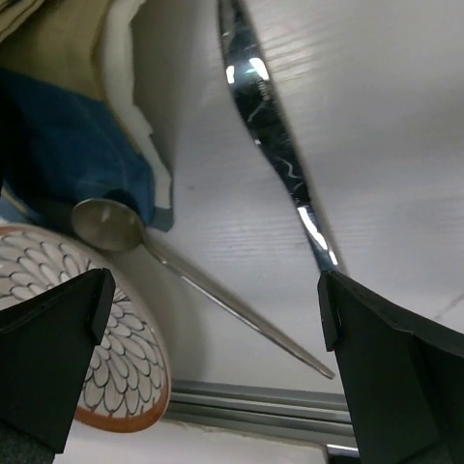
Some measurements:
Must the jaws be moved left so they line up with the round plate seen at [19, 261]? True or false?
True
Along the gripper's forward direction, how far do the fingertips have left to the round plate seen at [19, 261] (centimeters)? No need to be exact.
10
